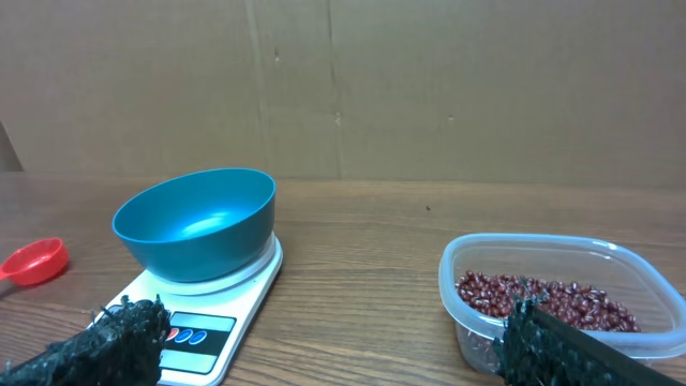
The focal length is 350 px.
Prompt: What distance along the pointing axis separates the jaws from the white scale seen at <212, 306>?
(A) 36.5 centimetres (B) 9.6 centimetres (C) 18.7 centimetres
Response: C

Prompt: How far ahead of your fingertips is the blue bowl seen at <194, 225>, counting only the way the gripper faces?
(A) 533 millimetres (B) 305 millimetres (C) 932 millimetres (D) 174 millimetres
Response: B

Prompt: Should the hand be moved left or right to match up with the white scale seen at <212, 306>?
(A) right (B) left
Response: B

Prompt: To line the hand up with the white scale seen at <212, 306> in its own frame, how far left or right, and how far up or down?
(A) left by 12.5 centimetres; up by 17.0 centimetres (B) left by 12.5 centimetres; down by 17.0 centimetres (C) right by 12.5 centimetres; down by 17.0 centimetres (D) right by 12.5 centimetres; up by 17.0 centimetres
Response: B

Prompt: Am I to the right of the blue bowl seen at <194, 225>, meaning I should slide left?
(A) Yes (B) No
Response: A

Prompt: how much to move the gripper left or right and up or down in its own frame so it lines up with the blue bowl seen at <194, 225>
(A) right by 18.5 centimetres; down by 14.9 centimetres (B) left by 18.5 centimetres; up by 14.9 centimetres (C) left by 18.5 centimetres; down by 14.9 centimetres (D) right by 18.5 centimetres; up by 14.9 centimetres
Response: C

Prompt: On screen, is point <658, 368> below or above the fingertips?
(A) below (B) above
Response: A

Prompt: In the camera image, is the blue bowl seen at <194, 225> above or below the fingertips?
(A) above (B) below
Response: A

